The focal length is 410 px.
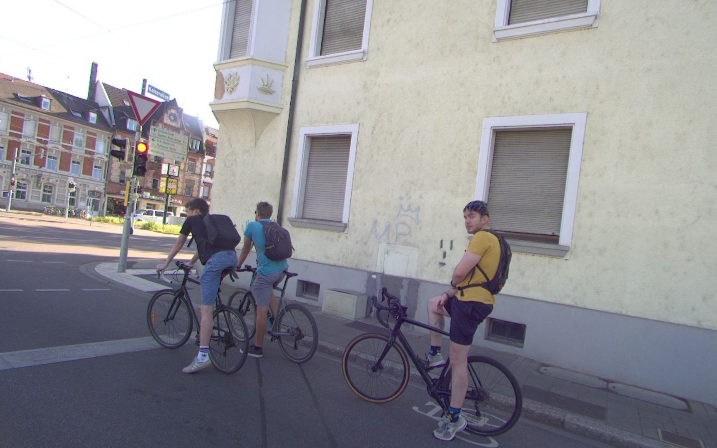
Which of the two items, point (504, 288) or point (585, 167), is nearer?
point (504, 288)

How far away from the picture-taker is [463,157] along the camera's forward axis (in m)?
7.00

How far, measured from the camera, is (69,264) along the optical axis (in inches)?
427

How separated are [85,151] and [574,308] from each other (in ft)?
203

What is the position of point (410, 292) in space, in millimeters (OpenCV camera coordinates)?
(924, 1161, 7207)

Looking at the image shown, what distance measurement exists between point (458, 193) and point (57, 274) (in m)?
8.68

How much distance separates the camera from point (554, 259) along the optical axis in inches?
239

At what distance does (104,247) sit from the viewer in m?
16.5

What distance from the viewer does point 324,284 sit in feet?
27.1

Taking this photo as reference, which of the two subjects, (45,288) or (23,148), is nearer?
(45,288)

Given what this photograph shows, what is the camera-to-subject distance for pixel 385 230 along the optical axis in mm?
7683

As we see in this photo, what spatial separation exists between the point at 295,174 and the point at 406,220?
2.88m

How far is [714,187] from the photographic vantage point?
5.15 meters

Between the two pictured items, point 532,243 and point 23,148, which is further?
point 23,148

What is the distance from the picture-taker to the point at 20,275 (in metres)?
8.44

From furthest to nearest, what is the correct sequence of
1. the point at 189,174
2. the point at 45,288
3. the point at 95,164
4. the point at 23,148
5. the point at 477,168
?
the point at 189,174, the point at 95,164, the point at 23,148, the point at 45,288, the point at 477,168

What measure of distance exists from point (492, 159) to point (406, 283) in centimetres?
253

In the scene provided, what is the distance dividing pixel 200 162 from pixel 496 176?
6701 centimetres

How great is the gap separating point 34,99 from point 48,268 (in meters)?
53.5

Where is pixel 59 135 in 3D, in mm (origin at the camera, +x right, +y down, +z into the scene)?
(-36010, -10199, 51453)

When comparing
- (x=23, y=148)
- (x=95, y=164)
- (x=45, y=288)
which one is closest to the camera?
(x=45, y=288)

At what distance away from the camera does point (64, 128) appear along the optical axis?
51745 mm

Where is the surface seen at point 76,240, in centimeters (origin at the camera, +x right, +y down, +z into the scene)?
(-1177, 67, 1763)
